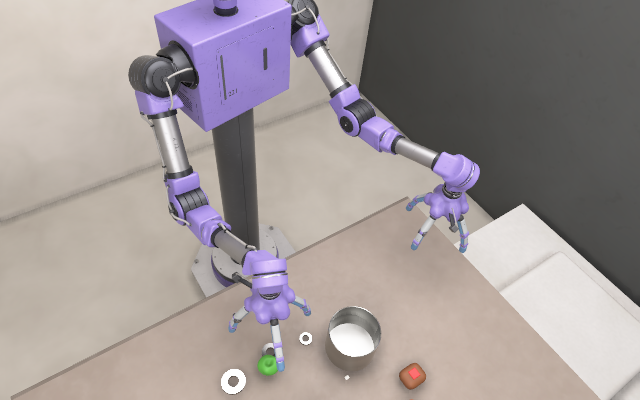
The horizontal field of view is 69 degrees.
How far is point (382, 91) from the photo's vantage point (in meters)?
3.151

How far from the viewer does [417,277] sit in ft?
5.165

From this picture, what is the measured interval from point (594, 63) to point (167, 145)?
1686 mm

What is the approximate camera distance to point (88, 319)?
2.169 meters

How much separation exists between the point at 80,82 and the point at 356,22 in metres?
1.634

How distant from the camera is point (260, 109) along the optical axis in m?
2.971

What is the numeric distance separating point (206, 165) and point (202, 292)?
2.832ft

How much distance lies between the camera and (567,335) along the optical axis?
192.8cm

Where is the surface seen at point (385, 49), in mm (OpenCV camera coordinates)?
(415, -952, 2951)

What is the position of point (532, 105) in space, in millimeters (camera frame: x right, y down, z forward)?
(1003, -446, 2201)

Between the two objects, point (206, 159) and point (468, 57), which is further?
point (206, 159)

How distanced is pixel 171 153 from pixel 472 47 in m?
1.721

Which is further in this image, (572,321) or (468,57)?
(468,57)

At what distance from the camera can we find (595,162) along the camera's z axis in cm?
204.4

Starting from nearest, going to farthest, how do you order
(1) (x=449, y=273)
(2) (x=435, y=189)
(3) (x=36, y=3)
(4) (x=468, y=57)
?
(2) (x=435, y=189) < (1) (x=449, y=273) < (3) (x=36, y=3) < (4) (x=468, y=57)

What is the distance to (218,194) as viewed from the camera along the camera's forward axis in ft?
8.829

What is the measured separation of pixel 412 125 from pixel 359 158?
0.417 metres

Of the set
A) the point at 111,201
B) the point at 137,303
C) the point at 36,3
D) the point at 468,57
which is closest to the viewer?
the point at 36,3

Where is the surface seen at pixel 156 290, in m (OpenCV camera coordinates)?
(-0.802, 0.444, 2.286)

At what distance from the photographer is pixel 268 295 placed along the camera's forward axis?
3.830ft

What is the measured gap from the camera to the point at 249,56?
4.428 feet

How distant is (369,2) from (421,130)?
848mm
